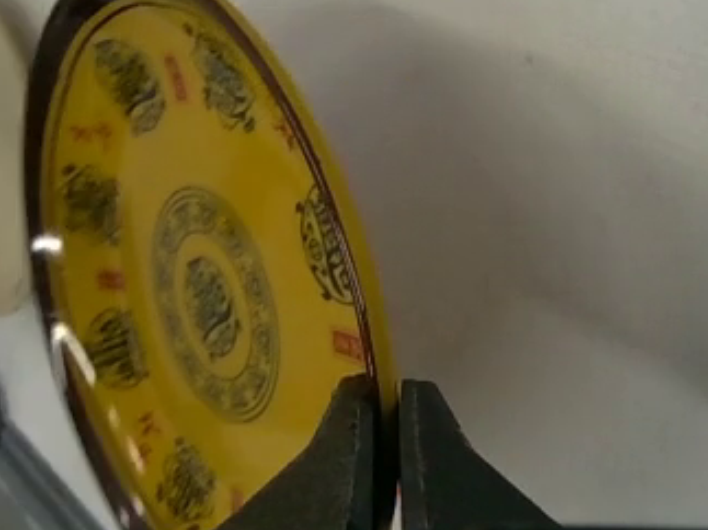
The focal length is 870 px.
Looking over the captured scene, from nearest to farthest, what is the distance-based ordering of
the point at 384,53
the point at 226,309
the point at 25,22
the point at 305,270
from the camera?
1. the point at 305,270
2. the point at 226,309
3. the point at 384,53
4. the point at 25,22

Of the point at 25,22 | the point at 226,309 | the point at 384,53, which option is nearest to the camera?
the point at 226,309

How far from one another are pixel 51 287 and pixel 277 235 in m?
0.089

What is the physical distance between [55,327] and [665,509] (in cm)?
15.9

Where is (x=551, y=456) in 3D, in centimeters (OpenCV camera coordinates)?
(4.7, 4.6, 20.3)

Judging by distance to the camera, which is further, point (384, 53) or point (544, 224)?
point (384, 53)

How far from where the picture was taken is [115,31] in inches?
7.41

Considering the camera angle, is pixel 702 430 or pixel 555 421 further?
pixel 555 421

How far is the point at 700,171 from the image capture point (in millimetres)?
165

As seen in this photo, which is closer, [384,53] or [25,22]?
[384,53]

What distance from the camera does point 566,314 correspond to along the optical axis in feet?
0.633

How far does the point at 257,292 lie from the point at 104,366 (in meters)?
0.069

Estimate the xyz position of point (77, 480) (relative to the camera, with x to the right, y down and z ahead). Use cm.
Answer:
(-12.8, 10.0, 40.4)

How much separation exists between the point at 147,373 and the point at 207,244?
0.158ft

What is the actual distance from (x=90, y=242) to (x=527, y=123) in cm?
11.3

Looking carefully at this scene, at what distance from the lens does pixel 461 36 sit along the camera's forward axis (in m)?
0.200

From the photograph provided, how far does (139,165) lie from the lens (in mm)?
203

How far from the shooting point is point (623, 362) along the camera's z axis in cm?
18.4

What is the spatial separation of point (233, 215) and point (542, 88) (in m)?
0.072

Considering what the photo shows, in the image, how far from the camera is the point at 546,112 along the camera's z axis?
187 mm

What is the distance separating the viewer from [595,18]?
175 millimetres

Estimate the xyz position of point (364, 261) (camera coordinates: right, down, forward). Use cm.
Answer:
(0.2, -0.1, 13.2)

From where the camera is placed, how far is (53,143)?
0.217m
